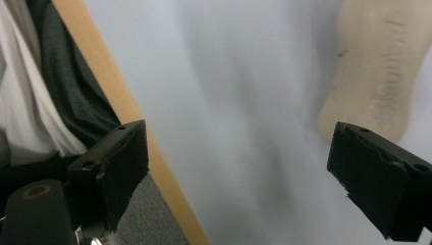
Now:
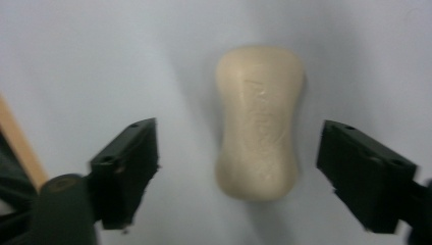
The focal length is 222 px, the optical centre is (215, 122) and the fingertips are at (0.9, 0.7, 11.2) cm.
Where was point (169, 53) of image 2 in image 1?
out of view
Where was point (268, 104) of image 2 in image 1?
[405, 49]
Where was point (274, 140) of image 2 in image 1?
[402, 89]
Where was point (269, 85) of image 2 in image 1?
[411, 27]
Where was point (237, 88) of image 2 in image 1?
[372, 30]
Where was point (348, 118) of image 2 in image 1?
out of view
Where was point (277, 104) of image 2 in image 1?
[415, 50]
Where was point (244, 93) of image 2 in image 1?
[378, 35]
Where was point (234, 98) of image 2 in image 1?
[364, 41]
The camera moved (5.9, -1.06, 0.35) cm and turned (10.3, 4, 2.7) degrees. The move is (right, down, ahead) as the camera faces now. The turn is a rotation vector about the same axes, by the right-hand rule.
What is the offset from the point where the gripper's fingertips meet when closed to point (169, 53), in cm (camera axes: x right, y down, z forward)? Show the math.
In image 1: out of view, so can't triangulate
Estimated depth ≈ 14.9 cm
Right of the camera = (x - centre x) × depth / focal length = (169 - 215) × 14.9 / 222 = -3.1 cm
Down from the camera = (y - centre y) × depth / focal length = (53 - 122) × 14.9 / 222 = -4.6 cm
Offset = (right, down, depth) - fingertips = (-3.1, -4.6, 14.9) - (0.9, 0.7, 11.2) = (-4.0, -5.3, 3.7) cm
Is that point where the fingertips would close? no
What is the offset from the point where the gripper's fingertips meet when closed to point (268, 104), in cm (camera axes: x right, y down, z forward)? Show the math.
In image 1: (405, 49)
Lens distortion: small
Without the rotation = (405, 49) rotated by (-10.3, -4, -2.7) degrees = (370, 86)
Disparity in x = 370 - 268 = 102 px
Pixels from centre = 370 - 215 = 155 px
Depth = (focal length × move right - pixels from centre × move ahead) / disparity = (222 × 5.9 - 155 × 0.35) / 102 = (1309.8 - 54.25) / 102 = 1255.55 / 102 = 12.3 cm
Right of the camera = (x - centre x) × depth / focal length = (268 - 215) × 12.3 / 222 = 2.9 cm
Down from the camera = (y - centre y) × depth / focal length = (104 - 122) × 12.3 / 222 = -1.0 cm
Offset = (right, down, depth) - fingertips = (2.9, -1.0, 12.3) - (0.9, 0.7, 11.2) = (2.0, -1.7, 1.1) cm
Is that point where the fingertips would close? no
